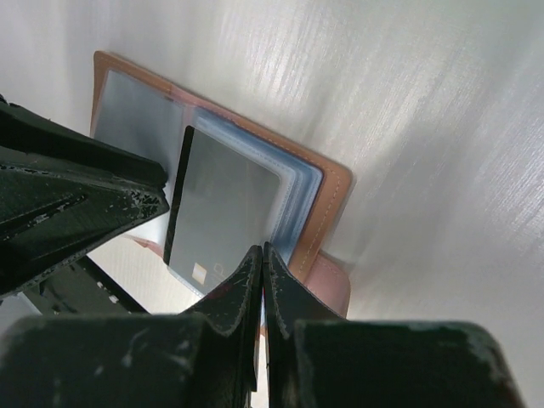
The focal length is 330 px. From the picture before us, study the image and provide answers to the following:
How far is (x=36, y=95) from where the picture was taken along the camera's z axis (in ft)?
0.794

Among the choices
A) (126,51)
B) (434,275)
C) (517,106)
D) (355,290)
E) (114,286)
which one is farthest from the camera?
(114,286)

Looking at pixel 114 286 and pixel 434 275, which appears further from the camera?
pixel 114 286

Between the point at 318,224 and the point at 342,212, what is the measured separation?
12 mm

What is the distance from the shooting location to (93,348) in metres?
0.031

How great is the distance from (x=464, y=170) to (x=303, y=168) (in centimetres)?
5.8

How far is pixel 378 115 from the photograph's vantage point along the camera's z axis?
0.393ft

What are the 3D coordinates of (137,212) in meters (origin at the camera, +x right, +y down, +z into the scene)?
(-0.064, 0.002, 0.157)

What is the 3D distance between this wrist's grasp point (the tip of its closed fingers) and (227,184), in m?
0.036

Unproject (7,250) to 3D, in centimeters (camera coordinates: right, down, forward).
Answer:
(-11.4, 1.9, 14.2)

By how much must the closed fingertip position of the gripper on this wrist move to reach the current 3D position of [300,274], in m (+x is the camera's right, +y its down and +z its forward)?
(0.017, 0.011, 0.005)

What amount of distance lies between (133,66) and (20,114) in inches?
2.31

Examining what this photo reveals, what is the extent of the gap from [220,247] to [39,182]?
0.083 meters

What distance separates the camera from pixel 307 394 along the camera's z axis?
0.030 meters

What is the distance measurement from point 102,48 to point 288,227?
149mm

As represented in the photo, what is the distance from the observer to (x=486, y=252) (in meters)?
0.114

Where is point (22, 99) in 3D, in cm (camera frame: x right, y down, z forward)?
(-19.2, -8.3, 25.4)

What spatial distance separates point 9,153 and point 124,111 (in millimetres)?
75

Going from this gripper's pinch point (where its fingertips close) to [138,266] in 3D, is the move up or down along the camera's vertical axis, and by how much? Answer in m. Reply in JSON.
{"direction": "down", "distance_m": 0.022}

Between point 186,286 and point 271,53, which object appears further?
point 186,286

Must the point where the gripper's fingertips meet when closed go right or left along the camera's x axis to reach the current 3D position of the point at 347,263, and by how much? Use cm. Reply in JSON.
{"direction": "right", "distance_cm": 3.6}

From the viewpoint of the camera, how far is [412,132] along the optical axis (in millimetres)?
115

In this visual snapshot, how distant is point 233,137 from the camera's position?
151 millimetres

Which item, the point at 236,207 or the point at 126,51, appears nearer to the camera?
the point at 236,207

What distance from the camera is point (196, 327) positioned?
1.30 inches

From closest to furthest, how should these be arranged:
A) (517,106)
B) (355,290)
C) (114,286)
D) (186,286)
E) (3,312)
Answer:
(517,106)
(355,290)
(186,286)
(114,286)
(3,312)

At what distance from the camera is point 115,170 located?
0.172 meters
